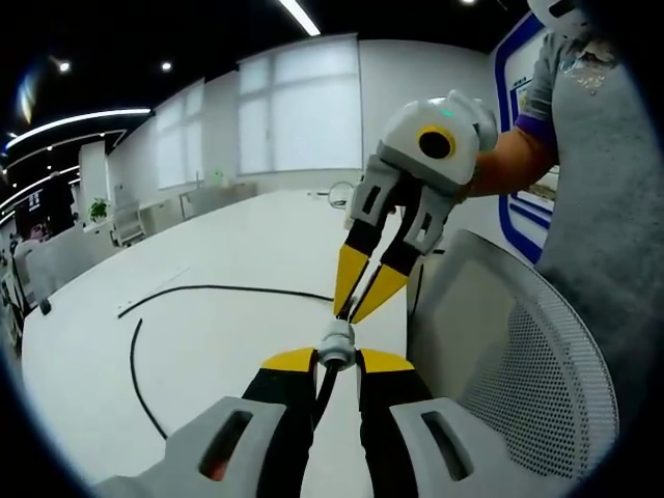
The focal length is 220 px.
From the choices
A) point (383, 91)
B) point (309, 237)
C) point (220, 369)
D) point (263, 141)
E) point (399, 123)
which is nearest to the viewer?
point (399, 123)

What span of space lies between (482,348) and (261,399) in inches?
9.52

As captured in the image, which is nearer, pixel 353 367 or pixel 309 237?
pixel 353 367

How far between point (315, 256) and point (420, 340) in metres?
0.366

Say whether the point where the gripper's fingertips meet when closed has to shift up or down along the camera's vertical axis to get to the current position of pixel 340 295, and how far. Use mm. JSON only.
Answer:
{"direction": "up", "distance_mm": 27}

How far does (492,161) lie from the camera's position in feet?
0.735

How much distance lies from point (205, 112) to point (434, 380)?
399.1 centimetres

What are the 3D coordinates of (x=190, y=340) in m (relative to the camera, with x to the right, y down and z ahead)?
(-0.244, 0.151, 0.287)

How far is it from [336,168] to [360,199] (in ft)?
7.958

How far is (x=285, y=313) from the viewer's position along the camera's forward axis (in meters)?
0.373

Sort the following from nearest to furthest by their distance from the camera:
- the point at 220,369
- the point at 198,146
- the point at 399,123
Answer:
the point at 399,123, the point at 220,369, the point at 198,146

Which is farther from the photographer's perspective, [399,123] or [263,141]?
[263,141]

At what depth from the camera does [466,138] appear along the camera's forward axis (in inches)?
4.46

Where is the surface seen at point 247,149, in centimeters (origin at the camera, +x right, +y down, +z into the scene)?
(-120.6, -137.9, 260.4)

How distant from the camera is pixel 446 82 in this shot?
1.669 meters

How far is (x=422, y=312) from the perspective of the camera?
346 mm

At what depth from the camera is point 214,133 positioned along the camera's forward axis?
2.634m

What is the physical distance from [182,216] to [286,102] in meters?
2.396

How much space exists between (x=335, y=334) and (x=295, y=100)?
2881 millimetres

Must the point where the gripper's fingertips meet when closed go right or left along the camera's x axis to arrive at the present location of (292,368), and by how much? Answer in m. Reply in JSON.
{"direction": "left", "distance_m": 0.023}

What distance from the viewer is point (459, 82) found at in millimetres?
1617

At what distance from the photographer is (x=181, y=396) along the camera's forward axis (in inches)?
7.32

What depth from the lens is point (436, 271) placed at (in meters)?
0.347

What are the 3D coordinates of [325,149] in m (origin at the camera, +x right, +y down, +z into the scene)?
(-0.123, -1.177, 2.372)

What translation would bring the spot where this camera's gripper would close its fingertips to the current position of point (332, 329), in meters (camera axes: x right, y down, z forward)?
(-0.006, -0.012, 0.010)

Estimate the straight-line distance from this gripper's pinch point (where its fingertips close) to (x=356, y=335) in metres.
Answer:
0.218

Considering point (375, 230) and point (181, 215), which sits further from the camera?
point (181, 215)
